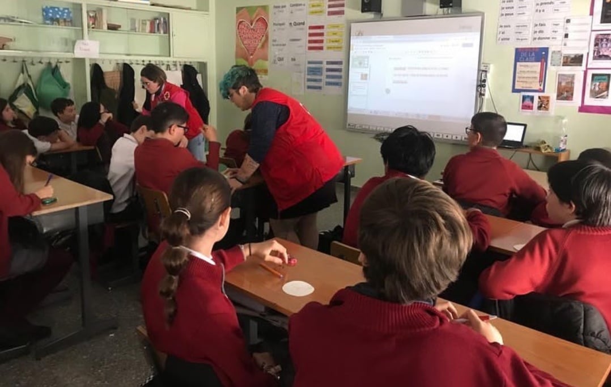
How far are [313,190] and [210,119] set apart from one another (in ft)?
14.6

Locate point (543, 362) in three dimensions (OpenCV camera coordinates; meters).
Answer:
(0.59, 0.42, 1.34)

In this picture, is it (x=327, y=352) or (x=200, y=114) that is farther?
(x=200, y=114)

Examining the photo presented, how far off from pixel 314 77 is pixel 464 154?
3568 mm

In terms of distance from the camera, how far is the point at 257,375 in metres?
1.42

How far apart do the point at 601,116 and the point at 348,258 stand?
10.3ft

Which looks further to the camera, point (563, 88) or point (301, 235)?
point (563, 88)

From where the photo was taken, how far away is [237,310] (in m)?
1.83

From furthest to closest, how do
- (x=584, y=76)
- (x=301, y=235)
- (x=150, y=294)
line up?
(x=584, y=76) > (x=301, y=235) > (x=150, y=294)

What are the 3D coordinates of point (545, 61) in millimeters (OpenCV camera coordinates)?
(1964, -1080, 4430)

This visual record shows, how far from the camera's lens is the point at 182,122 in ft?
10.3

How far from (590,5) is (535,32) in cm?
44

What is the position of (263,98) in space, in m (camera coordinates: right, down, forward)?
(-0.23, -0.52, 2.97)

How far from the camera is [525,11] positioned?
14.7 ft

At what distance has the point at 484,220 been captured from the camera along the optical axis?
2262 mm

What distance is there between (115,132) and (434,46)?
305 centimetres

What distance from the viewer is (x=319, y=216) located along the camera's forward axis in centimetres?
511

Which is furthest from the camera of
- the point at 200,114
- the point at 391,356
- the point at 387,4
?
the point at 200,114

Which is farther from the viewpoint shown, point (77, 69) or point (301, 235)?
point (77, 69)

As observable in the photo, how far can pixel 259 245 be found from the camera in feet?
6.43

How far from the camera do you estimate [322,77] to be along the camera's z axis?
19.9 ft

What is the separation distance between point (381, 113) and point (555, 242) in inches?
157

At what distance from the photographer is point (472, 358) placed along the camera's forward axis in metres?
0.92
